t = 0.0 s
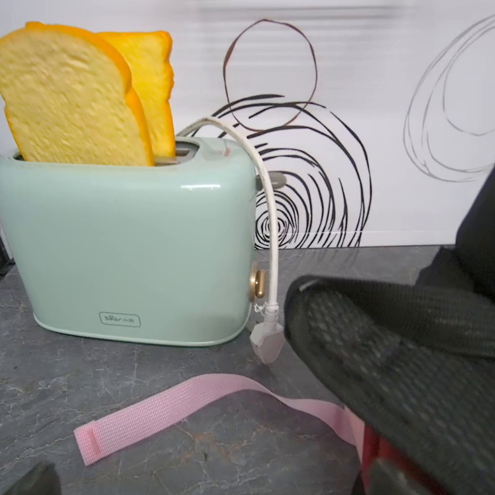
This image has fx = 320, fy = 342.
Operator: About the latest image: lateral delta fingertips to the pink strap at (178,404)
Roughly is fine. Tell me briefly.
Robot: Around 3 centimeters to the left.
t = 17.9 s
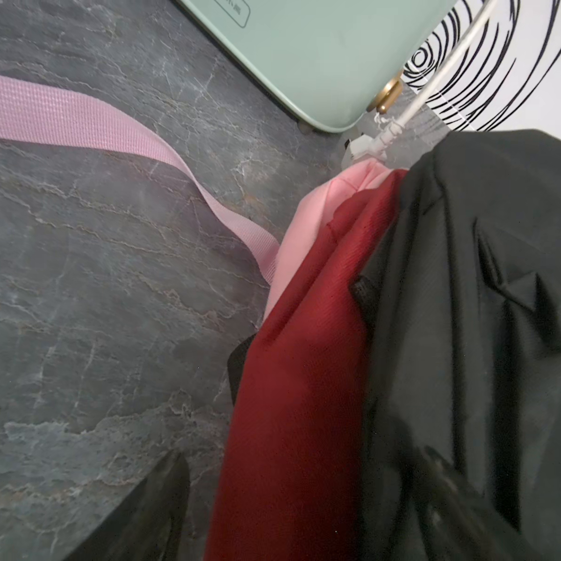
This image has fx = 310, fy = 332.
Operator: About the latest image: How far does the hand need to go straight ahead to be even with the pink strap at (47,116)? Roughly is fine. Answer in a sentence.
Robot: It's 12 centimeters.
